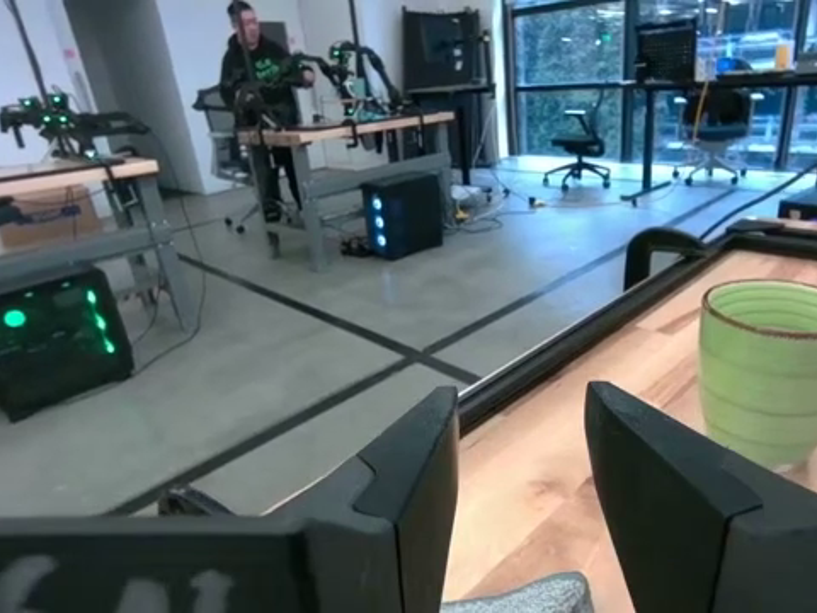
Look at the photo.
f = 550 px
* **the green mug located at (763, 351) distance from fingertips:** 25.0cm
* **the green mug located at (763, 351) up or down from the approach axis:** down
